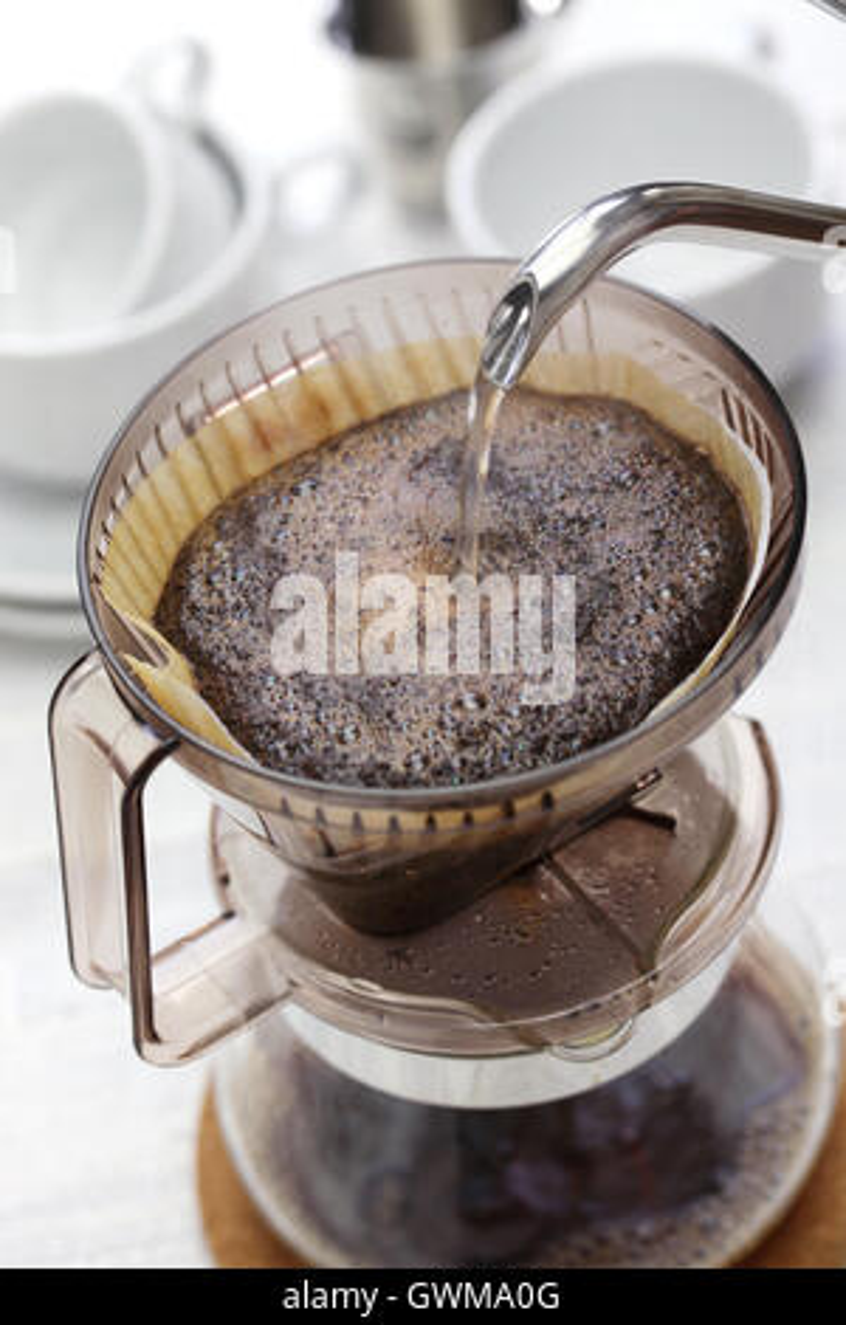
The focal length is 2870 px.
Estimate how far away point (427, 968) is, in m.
0.454
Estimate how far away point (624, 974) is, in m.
0.457
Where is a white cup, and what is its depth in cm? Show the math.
Pixel: (638, 148)
Edges: (477, 114), (822, 286)
Size in the image = √((822 - 477)² + (286 - 114)²) = 385 px
True size ≈ 9.4 cm
Distance = focal length · true size / size in the image = 2870 · 9.4 / 385 = 70.1 cm
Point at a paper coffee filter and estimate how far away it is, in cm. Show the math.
Pixel: (322, 421)
Edges: (108, 539), (695, 404)
Size in the image = √((695 - 108)² + (539 - 404)²) = 602 px
True size ≈ 9.6 cm
Distance = focal length · true size / size in the image = 2870 · 9.6 / 602 = 45.8 cm
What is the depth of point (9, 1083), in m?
0.584
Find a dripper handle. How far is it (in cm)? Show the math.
Pixel: (119, 889)
Edges: (60, 686), (207, 1047)
Size in the image = √((207 - 60)² + (1047 - 686)²) = 390 px
True size ≈ 6.3 cm
Distance = focal length · true size / size in the image = 2870 · 6.3 / 390 = 46.4 cm
